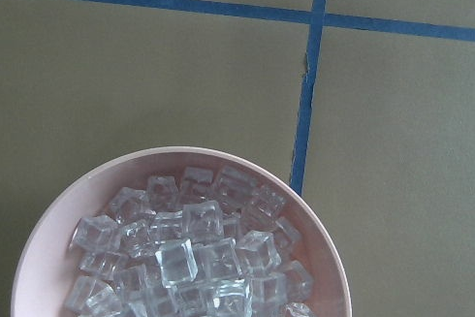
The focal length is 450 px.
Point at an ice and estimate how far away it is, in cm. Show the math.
Position in the image: (175, 258)
Edges: (171, 240), (181, 282)
Apparent span = sqrt((181 - 171)**2 + (282 - 240)**2) = 43 px
True span ~ 2.7 cm
Distance from the camera = focal length * true span / apparent span = 450 * 2.7 / 43 = 28.3 cm
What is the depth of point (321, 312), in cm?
29.8
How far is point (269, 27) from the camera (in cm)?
36.0
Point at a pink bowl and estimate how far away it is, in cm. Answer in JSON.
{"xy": [47, 272], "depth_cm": 29.5}
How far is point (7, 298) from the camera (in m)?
0.369
